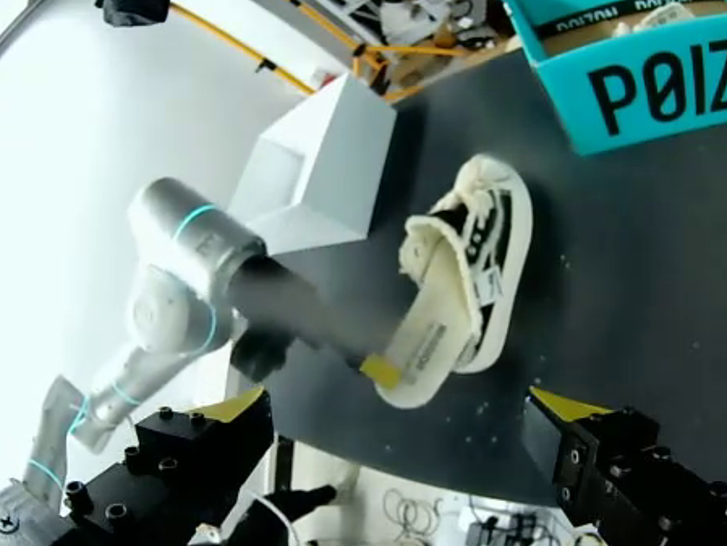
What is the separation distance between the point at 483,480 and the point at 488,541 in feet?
2.45

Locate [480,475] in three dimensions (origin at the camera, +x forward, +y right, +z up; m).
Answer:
(0.314, 0.123, -0.224)

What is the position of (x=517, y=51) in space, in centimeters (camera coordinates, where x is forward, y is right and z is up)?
(46.4, 25.8, 39.3)

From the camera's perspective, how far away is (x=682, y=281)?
0.22 metres

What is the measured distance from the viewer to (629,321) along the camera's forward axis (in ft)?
0.83

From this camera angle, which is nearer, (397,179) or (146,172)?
(397,179)

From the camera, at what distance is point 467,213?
1.131 ft

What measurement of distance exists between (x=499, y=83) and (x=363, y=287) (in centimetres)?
41.2

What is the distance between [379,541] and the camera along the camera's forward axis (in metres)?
1.14

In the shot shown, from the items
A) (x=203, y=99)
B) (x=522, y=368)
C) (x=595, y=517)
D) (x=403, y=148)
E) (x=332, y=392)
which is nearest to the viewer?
(x=595, y=517)

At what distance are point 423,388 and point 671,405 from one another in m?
0.24

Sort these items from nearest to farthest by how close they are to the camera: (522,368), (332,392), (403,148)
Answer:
1. (522,368)
2. (332,392)
3. (403,148)

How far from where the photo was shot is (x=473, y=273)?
317 mm

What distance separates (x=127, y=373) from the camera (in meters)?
0.38

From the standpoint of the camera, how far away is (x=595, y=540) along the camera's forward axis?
551 mm

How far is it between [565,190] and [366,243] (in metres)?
0.34

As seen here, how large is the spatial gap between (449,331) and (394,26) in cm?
261.3

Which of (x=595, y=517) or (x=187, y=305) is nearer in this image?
(x=595, y=517)

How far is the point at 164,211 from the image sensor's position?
357mm

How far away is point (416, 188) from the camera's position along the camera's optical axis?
0.54 meters

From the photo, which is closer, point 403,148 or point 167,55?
point 403,148

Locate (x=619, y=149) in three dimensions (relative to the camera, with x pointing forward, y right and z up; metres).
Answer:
(0.300, 0.295, 0.148)

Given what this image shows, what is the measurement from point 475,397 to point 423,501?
1033mm
